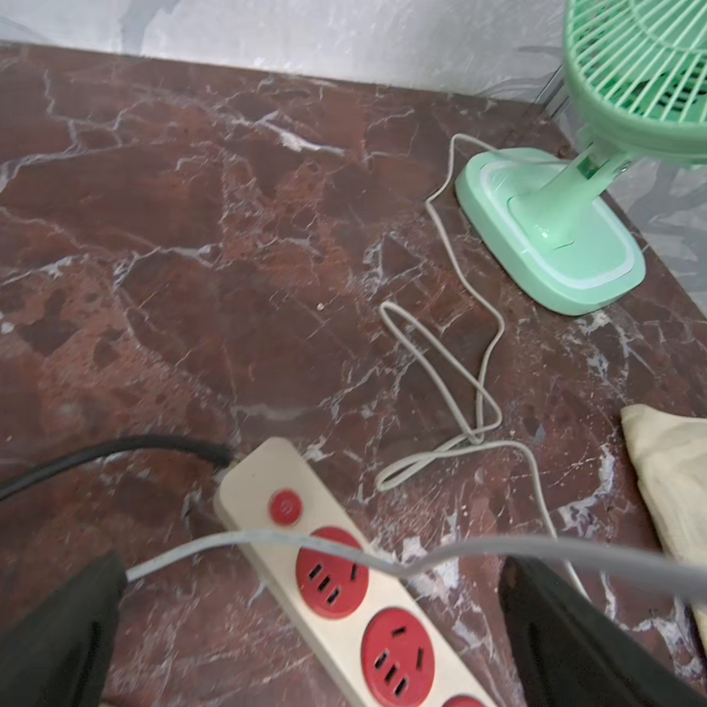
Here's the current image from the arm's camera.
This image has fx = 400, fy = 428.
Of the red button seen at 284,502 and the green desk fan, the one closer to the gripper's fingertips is the red button.
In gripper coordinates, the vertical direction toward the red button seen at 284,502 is down.
